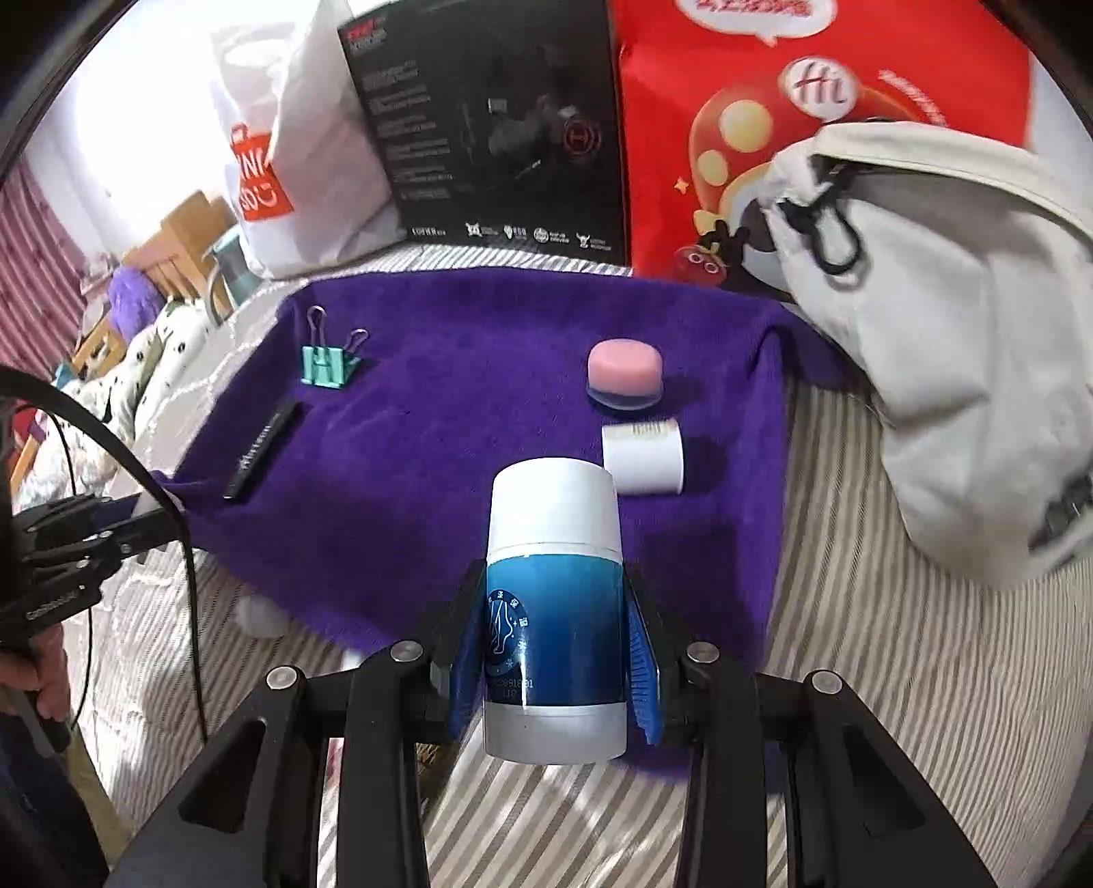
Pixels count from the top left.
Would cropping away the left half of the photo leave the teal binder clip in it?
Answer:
no
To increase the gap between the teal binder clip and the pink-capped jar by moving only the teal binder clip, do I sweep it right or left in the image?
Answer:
left
